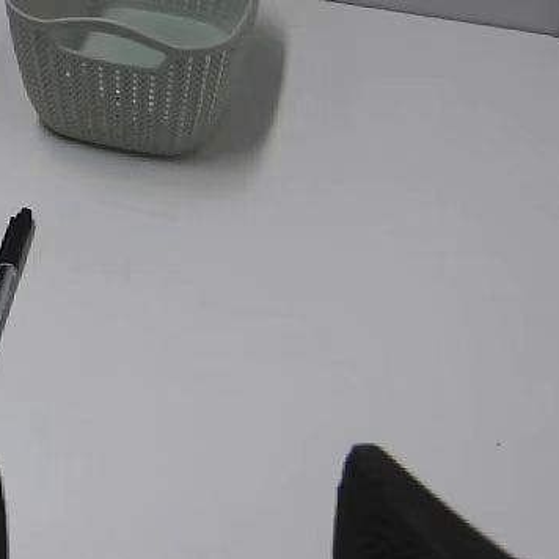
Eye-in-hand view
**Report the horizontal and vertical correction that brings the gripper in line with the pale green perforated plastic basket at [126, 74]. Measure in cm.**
left: 2.2 cm, up: 3.1 cm

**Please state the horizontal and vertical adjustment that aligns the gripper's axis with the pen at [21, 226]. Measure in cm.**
left: 8.5 cm, down: 5.0 cm

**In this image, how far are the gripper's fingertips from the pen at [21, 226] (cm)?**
36.1 cm

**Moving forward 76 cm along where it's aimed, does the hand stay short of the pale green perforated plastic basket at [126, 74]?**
no

